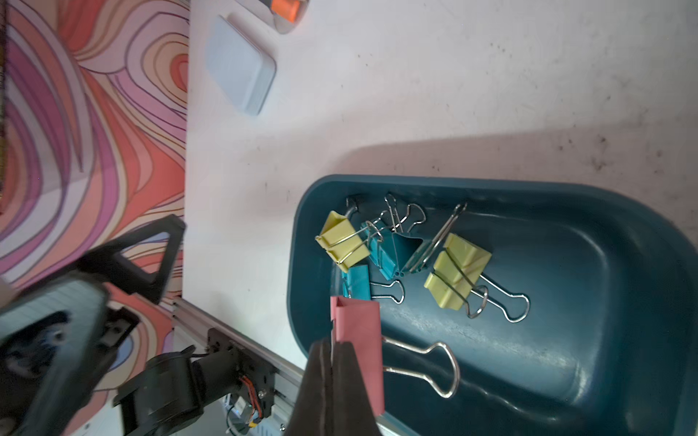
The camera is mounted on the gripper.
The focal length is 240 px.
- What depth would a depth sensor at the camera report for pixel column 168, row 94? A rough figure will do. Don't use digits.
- Fifty-nine centimetres.
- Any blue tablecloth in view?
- No.
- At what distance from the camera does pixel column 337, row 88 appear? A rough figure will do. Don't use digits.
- Thirty centimetres.
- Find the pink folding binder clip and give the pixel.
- column 360, row 333
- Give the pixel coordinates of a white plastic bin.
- Can't see any white plastic bin.
